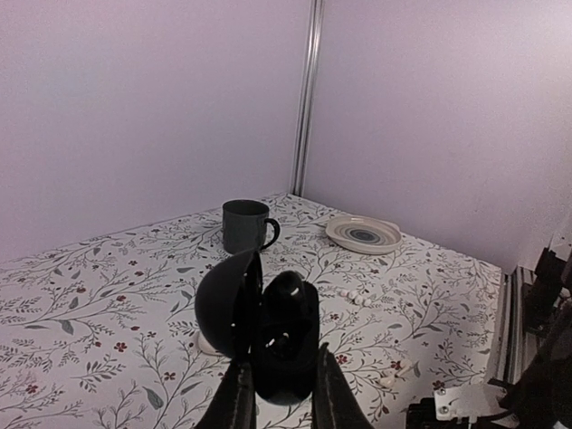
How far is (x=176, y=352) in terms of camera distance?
0.33m

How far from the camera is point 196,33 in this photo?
594 mm

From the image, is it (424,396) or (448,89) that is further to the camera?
(448,89)

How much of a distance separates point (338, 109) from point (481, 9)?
52.2cm

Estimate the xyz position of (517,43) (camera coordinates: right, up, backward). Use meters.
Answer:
(0.571, 0.416, -0.530)

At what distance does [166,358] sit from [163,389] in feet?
0.16

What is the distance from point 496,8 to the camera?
0.53 meters

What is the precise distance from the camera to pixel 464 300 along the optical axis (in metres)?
0.50

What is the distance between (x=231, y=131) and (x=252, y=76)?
0.16 metres

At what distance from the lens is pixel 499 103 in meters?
0.60

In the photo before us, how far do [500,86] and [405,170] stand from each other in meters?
0.35

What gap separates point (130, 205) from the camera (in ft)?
2.02

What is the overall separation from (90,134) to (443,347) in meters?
0.71

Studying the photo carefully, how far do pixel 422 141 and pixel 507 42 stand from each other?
0.36 meters

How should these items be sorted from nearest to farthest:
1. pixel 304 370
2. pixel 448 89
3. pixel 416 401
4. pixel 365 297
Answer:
pixel 304 370 < pixel 416 401 < pixel 365 297 < pixel 448 89

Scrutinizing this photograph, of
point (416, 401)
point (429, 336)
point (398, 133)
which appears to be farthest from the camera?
point (398, 133)

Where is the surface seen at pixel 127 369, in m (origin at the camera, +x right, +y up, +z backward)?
(-0.181, -0.178, -0.291)

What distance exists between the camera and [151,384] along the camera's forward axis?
0.920 ft

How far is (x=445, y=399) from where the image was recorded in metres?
0.20

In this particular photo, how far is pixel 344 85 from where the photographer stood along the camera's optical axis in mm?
871

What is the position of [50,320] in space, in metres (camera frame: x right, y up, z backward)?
(-0.326, -0.149, -0.324)

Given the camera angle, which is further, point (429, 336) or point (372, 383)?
point (429, 336)
